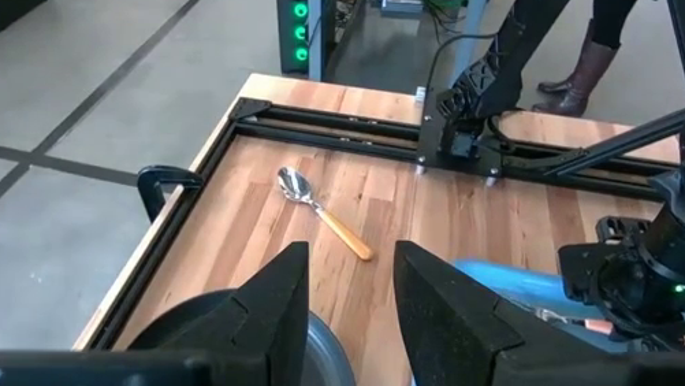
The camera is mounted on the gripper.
How far away from the viewer does the point at (264,19) sit in metres? Round it. 2.9 m
What's the distance to the point at (116,158) from the camera position in metres? Round it. 1.9 m
Report the depth value at the point at (37,166). Measure in metres. Round it. 1.9 m
Estimate how far from the lens the point at (160,125) is. Measure in metres. Round it. 2.1 m
Depth check: which is nearer the camera, the point at (290,293) or the point at (630,44)? the point at (290,293)
How much distance lies between the point at (37,166) and the point at (630,44), point to point in metres? Round it. 3.2 m
distance camera the point at (166,103)
Measure in metres. Round it. 2.2 m
From the point at (116,158), how far is the point at (166,103) in metres? Round it. 0.4 m
